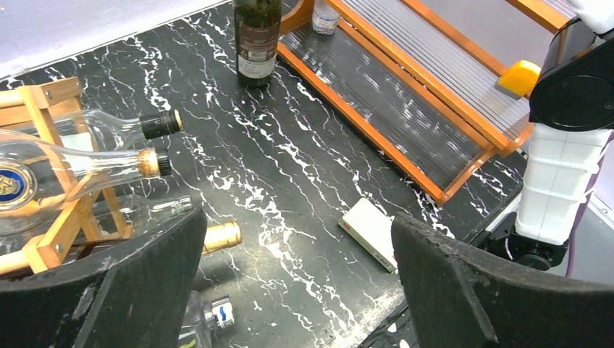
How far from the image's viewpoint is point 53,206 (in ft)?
0.860

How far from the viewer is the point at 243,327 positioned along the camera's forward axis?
0.435m

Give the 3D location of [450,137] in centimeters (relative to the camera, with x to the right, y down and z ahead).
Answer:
(30.4, -8.1, 63.3)

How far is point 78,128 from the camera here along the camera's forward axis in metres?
0.328

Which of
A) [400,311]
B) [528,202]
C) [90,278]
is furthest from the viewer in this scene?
[400,311]

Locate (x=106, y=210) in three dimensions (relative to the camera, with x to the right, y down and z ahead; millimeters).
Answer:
(-243, 42, 386)

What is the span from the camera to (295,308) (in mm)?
456

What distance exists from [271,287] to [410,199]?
28.7 cm

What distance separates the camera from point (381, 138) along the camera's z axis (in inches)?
22.91

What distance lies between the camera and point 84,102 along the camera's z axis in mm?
548

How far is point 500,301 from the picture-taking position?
68 millimetres

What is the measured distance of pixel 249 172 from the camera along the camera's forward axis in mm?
538

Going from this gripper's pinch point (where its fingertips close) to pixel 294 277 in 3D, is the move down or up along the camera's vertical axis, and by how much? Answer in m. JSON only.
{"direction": "down", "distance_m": 0.134}

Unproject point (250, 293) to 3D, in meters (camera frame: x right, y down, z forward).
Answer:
(-0.075, 0.169, 0.456)

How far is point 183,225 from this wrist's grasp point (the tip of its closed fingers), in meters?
0.051

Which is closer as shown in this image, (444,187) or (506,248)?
(506,248)

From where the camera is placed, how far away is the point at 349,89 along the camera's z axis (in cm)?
65.1

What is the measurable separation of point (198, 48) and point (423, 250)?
2.153ft

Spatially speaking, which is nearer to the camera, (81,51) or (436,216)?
(436,216)

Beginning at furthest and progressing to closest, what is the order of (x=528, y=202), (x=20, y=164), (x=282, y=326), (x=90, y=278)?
(x=282, y=326), (x=528, y=202), (x=20, y=164), (x=90, y=278)

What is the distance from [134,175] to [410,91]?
0.570 m

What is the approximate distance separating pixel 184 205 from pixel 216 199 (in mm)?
83

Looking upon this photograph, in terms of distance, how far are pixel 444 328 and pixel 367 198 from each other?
462mm

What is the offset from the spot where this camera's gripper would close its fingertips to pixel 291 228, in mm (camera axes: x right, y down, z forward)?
(-14, 64, 358)

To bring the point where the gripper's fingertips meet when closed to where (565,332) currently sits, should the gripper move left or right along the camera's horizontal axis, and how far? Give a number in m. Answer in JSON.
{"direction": "right", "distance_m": 0.049}

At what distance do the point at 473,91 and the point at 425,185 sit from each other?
170mm

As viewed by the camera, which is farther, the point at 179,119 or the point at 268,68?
the point at 268,68
